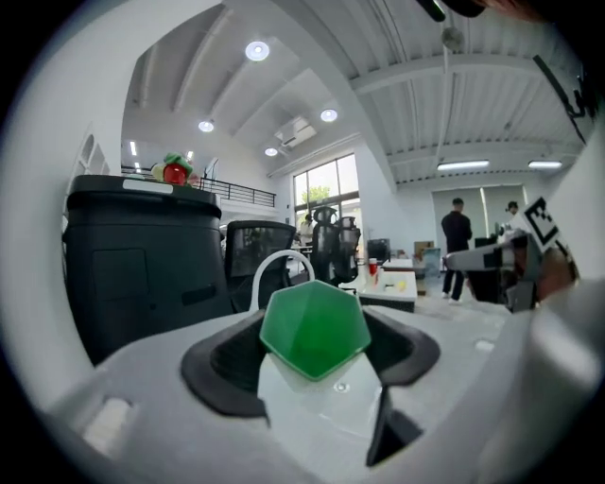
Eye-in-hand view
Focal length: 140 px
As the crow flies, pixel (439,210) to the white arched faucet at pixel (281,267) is 4.97 metres.
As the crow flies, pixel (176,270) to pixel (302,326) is 0.42 metres.
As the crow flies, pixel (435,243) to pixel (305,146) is 5.76 metres.
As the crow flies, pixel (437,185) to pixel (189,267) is 5.55 metres.
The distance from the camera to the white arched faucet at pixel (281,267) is 1.05 metres.
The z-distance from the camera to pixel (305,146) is 5.13 metres.
